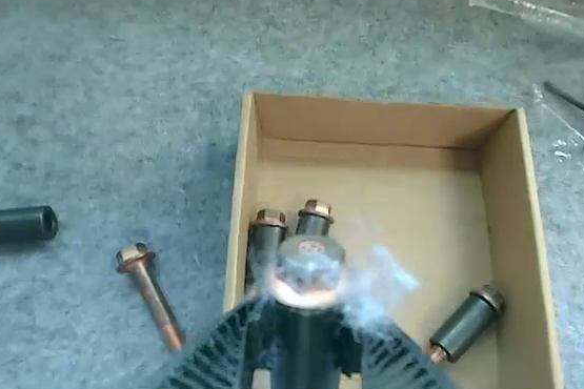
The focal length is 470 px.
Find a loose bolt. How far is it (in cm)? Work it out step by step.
Position in the image: (152, 295)
Edges: (130, 246), (164, 341)
Span in pixels = √((164 - 130)² + (341 - 246)²) = 101 px
Real span ≈ 5.3 cm
Depth = focal length · real span / span in pixels = 470 · 5.3 / 101 = 24.7 cm
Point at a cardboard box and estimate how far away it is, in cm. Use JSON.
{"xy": [378, 124], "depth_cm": 27.4}
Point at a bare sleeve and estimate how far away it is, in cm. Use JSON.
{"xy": [17, 225], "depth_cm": 24.5}
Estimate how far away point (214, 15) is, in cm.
31.8
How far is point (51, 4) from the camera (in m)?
0.31
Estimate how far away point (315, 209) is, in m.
0.26
